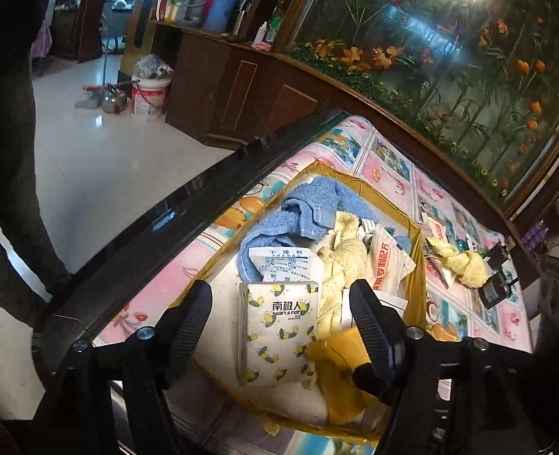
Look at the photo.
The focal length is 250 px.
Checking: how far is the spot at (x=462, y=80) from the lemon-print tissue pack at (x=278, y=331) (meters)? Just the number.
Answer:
1.542
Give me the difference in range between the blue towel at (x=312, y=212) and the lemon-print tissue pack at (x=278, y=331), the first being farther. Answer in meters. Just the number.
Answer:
0.077
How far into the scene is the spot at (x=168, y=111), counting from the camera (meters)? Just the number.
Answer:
1.526
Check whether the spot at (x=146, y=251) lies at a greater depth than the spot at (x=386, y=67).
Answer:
nope
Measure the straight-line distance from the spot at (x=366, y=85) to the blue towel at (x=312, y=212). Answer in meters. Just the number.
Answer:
1.302
